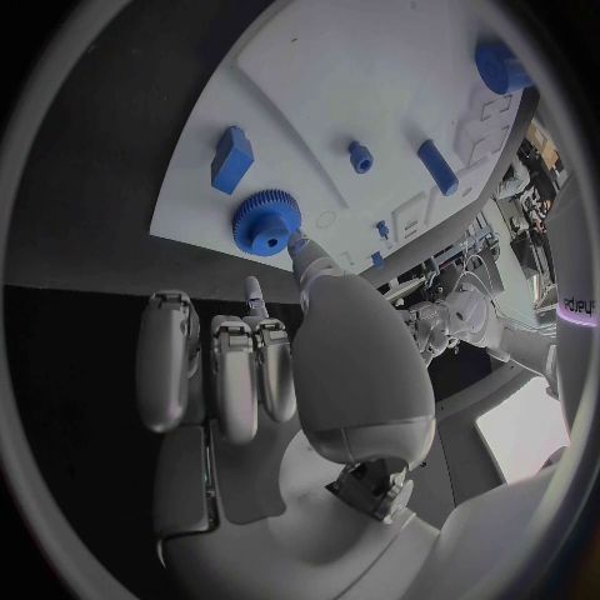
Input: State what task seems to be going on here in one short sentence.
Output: A robotic hand seems to be handling or sorting blue parts on a pale surface.
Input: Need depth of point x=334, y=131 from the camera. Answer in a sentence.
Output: Its depth is about 75 mm.
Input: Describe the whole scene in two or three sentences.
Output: A grey robotic hand reaches toward a pale work surface with several blue parts on it, including a gear, a rectangular block and cylindrical pieces. The view is circular and distorted like a fisheye lens, with dark areas on the left. Other robotic equipment and a cluttered work area can be seen on the right.
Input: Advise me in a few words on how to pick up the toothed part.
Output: Grip it gently by its central hub.
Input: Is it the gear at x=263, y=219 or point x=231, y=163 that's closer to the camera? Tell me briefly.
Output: Point x=231, y=163.
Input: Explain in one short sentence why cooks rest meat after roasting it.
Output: Resting helps the meat keep more of its juices when it is sliced.
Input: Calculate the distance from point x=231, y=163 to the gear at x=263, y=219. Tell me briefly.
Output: Looks like 55 mm.
